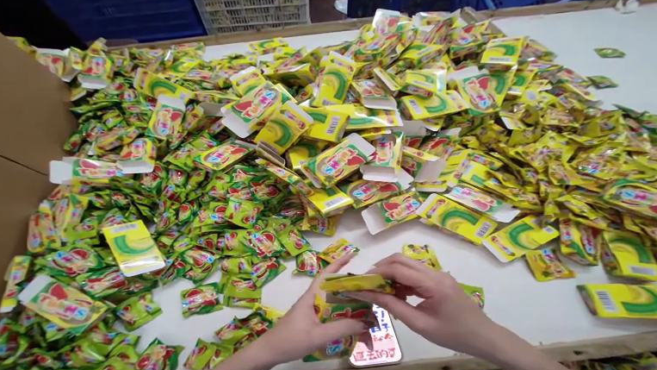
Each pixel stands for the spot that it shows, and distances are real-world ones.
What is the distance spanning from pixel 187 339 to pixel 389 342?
0.284m

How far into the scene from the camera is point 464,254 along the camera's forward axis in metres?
0.442

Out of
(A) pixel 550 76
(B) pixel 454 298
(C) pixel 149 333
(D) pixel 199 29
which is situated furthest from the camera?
(D) pixel 199 29

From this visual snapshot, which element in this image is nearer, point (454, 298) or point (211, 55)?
point (454, 298)

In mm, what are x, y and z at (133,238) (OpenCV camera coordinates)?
(-312, 113, 406)

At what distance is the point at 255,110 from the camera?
0.473m

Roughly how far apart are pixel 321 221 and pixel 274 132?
0.207 m

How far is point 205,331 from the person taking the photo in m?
0.350

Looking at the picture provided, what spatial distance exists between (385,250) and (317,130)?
274 mm

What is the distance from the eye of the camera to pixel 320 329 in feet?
0.727

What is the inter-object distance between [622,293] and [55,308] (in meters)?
0.794

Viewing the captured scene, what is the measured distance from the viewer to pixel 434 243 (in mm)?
453

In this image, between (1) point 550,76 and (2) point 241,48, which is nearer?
(1) point 550,76

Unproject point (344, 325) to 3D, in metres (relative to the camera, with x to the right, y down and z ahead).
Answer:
(0.015, 0.166, 0.226)

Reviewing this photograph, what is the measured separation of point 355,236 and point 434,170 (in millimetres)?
193

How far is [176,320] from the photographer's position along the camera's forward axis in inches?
14.29

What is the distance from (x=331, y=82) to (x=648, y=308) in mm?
638

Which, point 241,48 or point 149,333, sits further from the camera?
point 241,48

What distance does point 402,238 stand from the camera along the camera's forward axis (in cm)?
45.6

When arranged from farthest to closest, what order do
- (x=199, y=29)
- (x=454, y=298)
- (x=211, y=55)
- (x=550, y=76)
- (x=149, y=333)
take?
(x=199, y=29) → (x=211, y=55) → (x=550, y=76) → (x=149, y=333) → (x=454, y=298)

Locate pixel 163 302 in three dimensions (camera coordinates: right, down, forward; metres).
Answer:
(-0.257, 0.242, 0.381)

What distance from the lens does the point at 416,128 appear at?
20.18 inches

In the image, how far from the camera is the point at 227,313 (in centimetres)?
36.9
